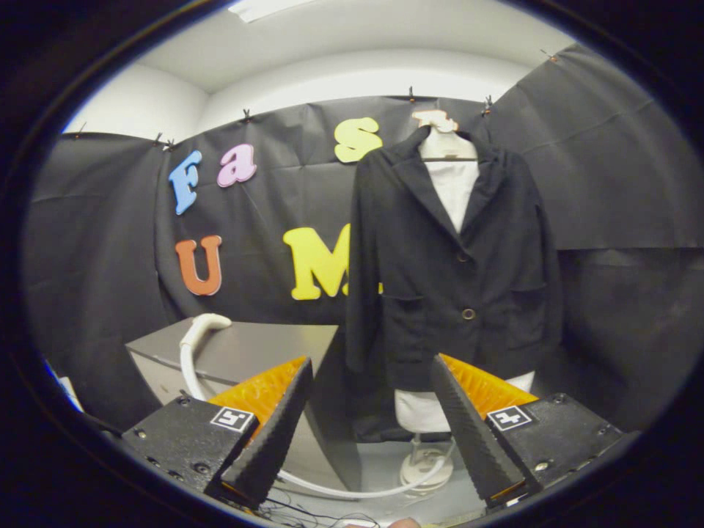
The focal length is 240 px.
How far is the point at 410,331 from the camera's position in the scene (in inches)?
17.93

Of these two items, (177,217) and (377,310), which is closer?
(377,310)

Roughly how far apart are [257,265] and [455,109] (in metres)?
1.126

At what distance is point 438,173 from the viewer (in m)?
0.429

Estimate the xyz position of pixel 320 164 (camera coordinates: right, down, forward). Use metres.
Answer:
(-0.124, -0.424, 0.806)

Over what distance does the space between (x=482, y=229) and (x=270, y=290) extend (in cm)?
75.8

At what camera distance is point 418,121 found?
29.86 inches

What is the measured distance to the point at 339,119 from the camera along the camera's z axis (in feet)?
2.537

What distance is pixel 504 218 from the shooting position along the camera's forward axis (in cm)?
39.0

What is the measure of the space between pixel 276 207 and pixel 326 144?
333mm

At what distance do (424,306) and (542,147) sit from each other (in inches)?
26.51

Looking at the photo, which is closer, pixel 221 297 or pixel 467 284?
pixel 467 284

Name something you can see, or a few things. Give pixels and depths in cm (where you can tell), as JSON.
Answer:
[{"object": "grey counter", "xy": [244, 352]}, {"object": "pale dress form", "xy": [449, 176], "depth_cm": 42.2}, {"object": "white steamer hose", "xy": [188, 362]}, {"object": "dark blazer", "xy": [453, 264], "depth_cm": 42.2}]

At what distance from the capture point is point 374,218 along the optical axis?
1.636 ft

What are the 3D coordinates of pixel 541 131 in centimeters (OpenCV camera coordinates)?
(56.4, -47.9, 42.0)

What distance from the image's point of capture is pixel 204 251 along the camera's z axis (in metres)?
0.868

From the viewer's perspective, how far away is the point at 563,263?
0.488m

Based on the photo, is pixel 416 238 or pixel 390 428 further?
pixel 390 428
